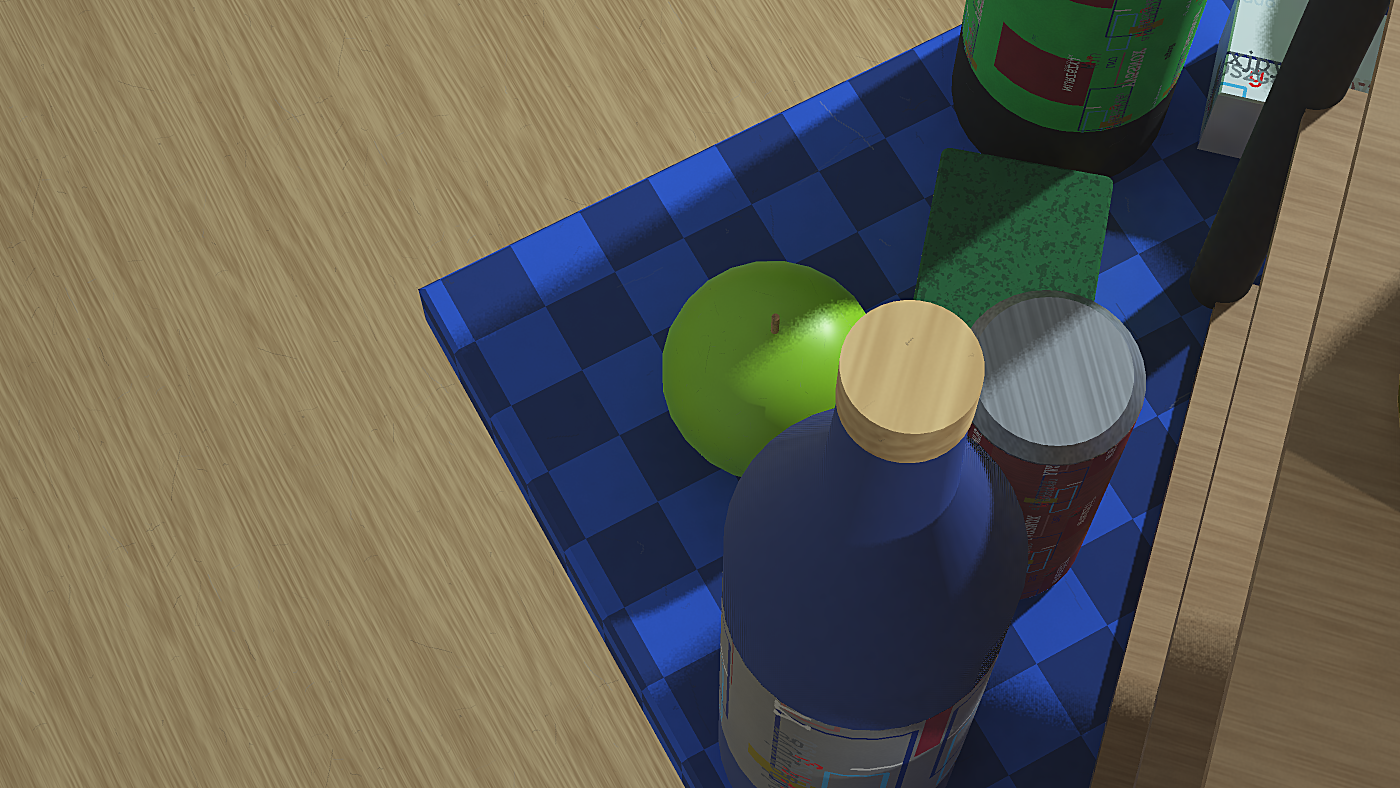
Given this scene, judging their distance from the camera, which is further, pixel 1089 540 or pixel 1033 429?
pixel 1089 540

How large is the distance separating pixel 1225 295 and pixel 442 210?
1021mm

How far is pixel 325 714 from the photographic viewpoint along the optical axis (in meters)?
1.648

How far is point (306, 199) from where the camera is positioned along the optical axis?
5.876ft

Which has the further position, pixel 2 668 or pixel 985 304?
pixel 2 668

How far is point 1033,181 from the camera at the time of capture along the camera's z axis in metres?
0.830

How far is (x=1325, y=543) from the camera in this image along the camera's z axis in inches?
20.69

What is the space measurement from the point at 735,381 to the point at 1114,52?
0.516 ft

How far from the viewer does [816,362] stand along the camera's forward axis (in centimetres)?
77.3

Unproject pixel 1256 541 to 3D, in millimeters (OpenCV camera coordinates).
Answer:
(149, 39, 668)

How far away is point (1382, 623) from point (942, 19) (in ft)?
4.487

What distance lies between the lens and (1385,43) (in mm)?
571

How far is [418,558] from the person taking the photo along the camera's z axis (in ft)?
5.542

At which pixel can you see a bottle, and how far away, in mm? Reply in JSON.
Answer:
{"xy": [869, 571], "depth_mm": 576}

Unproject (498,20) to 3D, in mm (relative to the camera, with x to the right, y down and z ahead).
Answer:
(-149, -276, 1847)

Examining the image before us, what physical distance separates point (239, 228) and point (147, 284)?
0.249 feet

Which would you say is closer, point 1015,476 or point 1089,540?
point 1015,476

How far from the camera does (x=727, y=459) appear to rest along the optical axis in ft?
2.587
